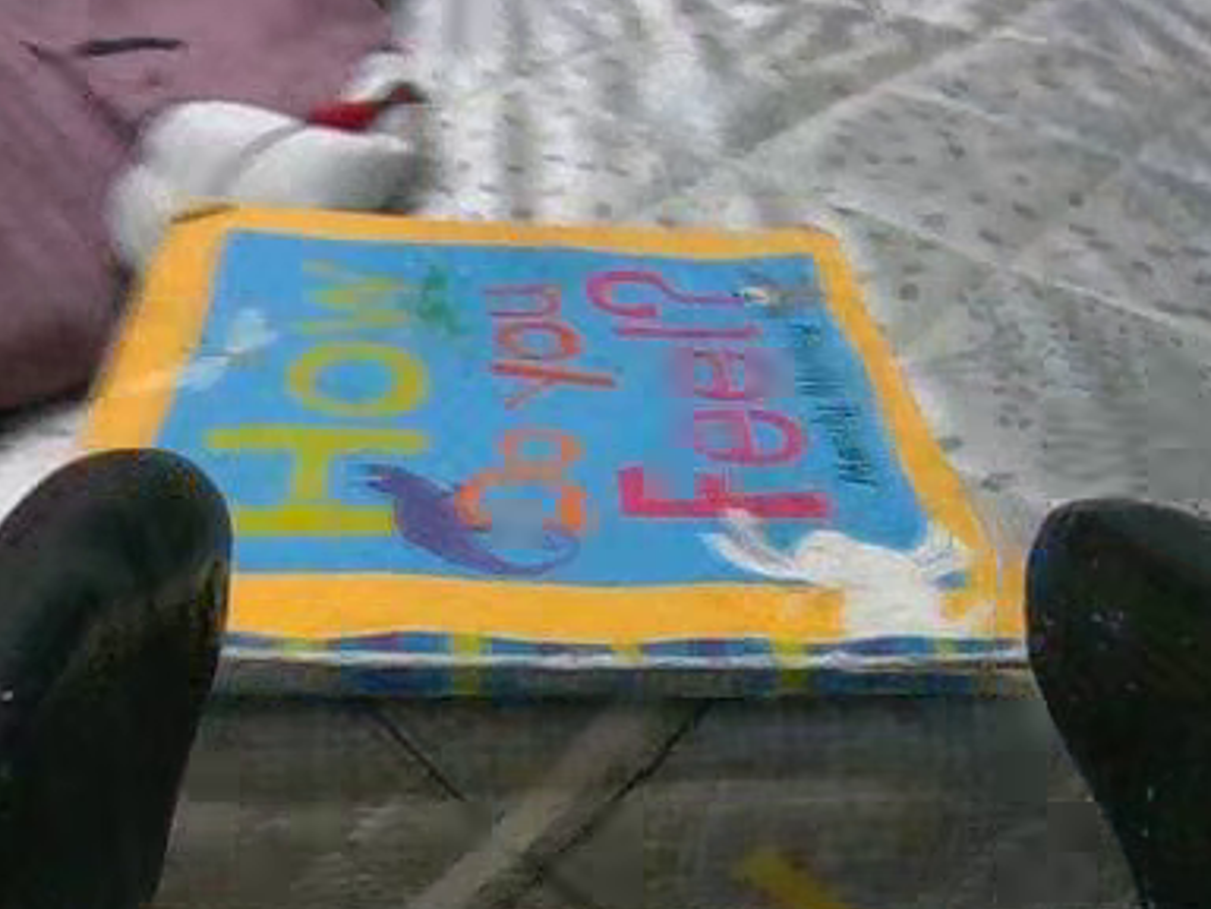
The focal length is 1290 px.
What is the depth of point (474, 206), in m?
0.390
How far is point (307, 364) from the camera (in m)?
0.296
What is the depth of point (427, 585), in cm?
24.0
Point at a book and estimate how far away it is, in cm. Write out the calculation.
Pixel: (484, 440)
Opposite edges: (87, 427), (944, 460)
Apparent size = √((944 - 87)² + (460 - 427)²) = 858 px
Actual size ≈ 18.4 cm
Distance from the camera = focal length · actual size / apparent size = 1290 · 18.4 / 858 = 27.7 cm
